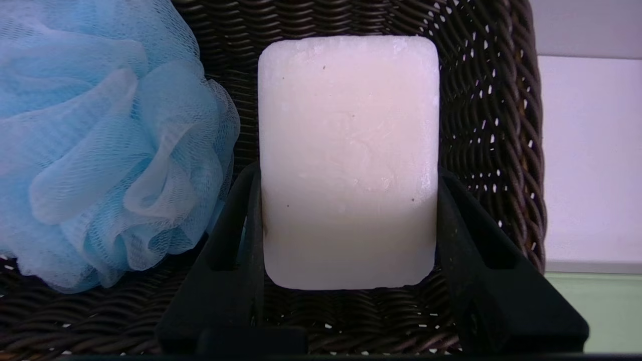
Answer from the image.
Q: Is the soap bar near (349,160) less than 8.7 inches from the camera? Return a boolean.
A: True
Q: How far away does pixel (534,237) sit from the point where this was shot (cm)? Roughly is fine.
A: Roughly 13 centimeters
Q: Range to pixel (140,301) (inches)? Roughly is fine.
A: Roughly 6 inches
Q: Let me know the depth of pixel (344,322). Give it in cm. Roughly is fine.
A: Roughly 14 centimeters
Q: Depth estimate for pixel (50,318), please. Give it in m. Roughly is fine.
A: Roughly 0.14 meters
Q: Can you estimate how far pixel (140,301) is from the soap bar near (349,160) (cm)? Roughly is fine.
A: Roughly 12 centimeters
